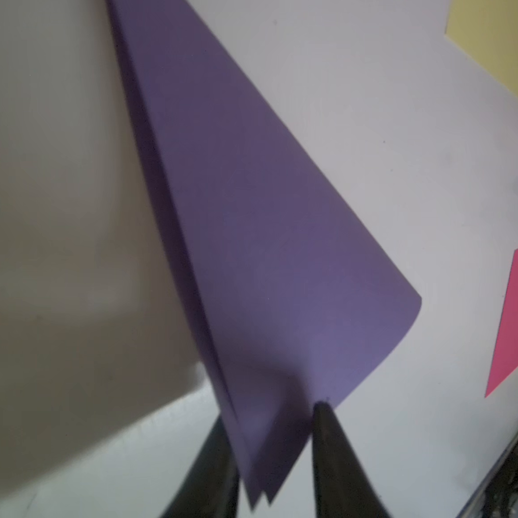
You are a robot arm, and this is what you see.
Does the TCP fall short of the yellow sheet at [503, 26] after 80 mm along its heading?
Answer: Yes
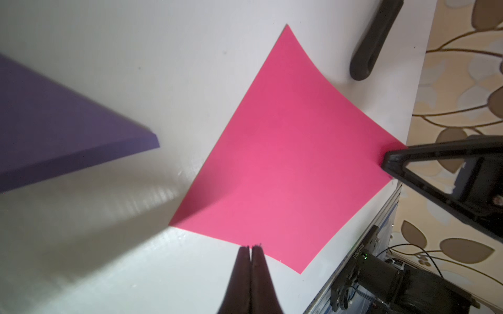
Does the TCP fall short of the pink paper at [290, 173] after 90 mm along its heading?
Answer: No
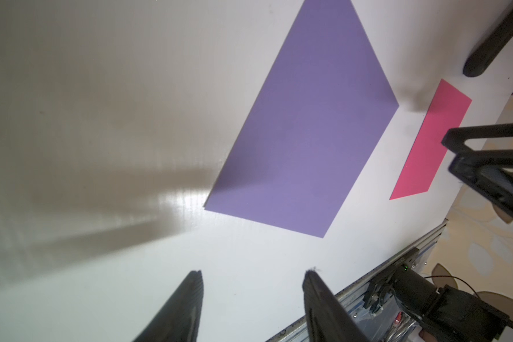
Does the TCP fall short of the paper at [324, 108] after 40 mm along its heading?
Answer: Yes
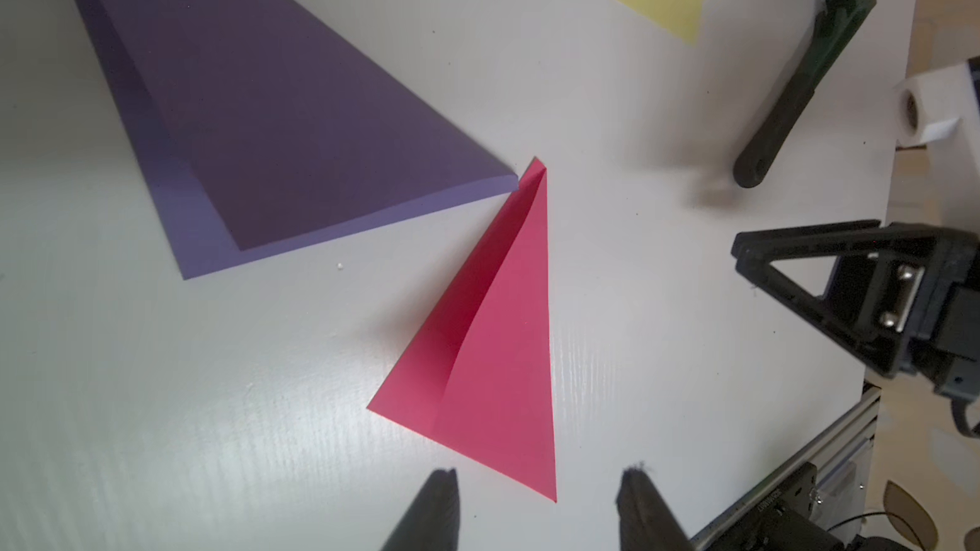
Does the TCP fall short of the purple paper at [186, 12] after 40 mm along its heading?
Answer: Yes
